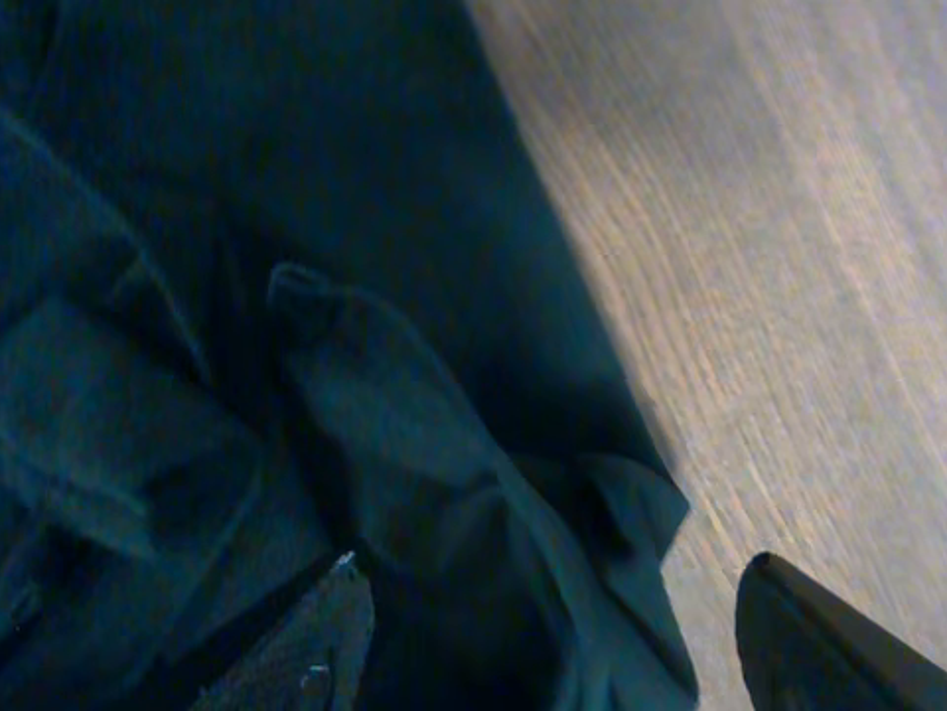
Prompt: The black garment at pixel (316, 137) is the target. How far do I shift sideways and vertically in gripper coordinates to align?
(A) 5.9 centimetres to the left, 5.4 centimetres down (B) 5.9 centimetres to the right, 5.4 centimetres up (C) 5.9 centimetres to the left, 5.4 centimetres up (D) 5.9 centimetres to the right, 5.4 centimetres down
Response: C

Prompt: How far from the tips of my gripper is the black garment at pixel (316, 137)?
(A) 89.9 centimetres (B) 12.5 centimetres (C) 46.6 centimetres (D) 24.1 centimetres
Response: B

